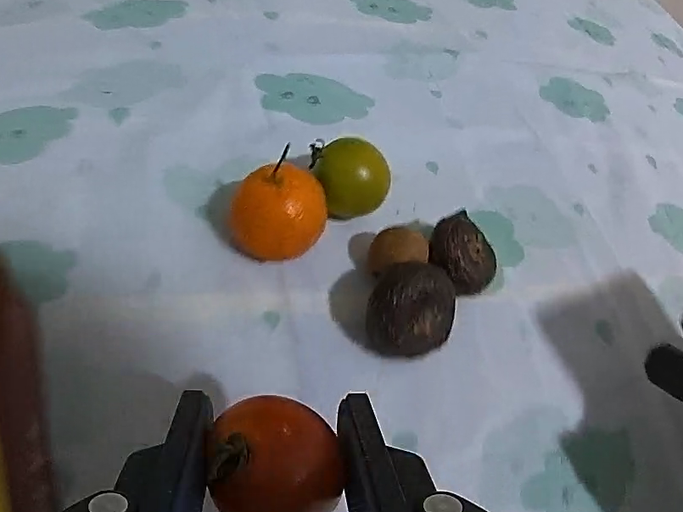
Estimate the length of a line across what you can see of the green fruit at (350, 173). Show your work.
Real size ≈ 3.6 cm
Edges: (341, 137), (361, 216)
Apparent size = √((361 - 341)² + (216 - 137)²) = 81 px
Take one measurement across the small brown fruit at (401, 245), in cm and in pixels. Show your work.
Real size ≈ 2.6 cm
Edges: (367, 257), (426, 238)
Apparent size = √((426 - 367)² + (257 - 238)²) = 62 px
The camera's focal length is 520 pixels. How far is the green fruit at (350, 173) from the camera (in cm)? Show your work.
Distance = focal length · real size / apparent size = 520 · 3.6 / 81 = 23.1 cm
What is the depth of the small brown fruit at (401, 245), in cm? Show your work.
Distance = focal length · real size / apparent size = 520 · 2.6 / 62 = 21.8 cm
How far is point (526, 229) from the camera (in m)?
0.250
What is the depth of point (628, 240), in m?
0.257
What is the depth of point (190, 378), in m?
0.192
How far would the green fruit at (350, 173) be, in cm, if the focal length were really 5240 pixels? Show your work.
Distance = focal length · real size / apparent size = 5240 · 3.6 / 81 = 232.9 cm
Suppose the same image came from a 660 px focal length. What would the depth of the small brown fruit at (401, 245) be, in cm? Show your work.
Distance = focal length · real size / apparent size = 660 · 2.6 / 62 = 27.7 cm
